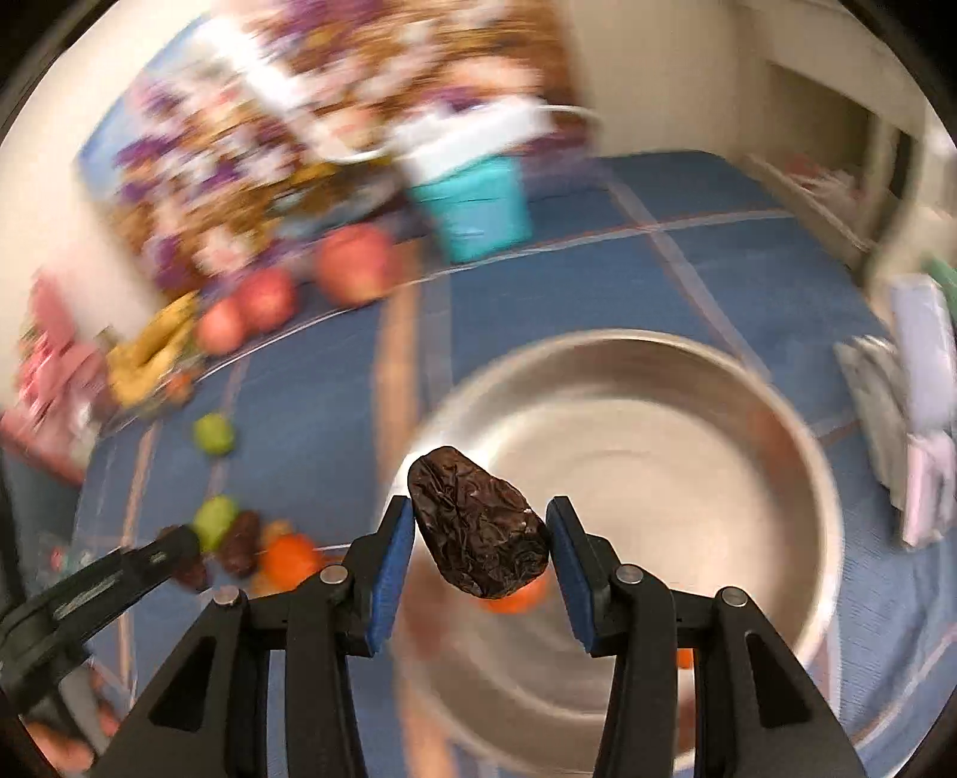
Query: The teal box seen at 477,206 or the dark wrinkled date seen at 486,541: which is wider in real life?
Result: teal box
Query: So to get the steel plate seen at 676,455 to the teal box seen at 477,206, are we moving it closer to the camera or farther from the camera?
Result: farther
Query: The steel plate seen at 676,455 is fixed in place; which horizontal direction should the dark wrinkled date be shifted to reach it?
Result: right
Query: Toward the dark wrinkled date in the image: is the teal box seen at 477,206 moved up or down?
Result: down
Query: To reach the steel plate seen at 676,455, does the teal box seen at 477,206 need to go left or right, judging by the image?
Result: right
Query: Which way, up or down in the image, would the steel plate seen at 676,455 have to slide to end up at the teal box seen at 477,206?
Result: up
